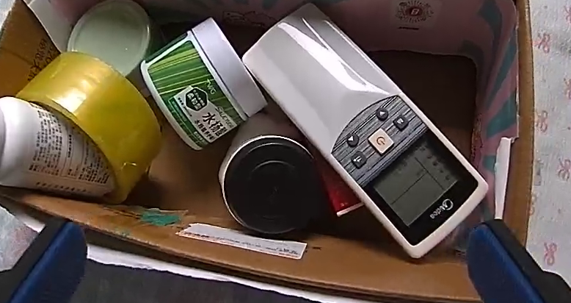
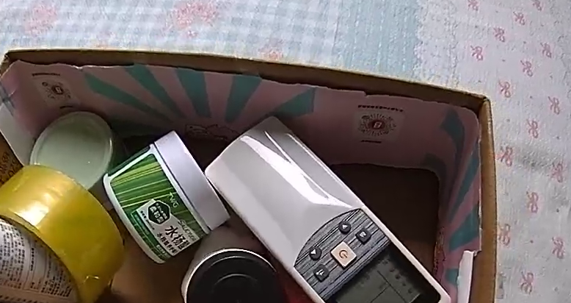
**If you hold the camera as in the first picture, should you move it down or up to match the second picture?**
up

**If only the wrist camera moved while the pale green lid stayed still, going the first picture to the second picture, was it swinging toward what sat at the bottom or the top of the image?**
the top

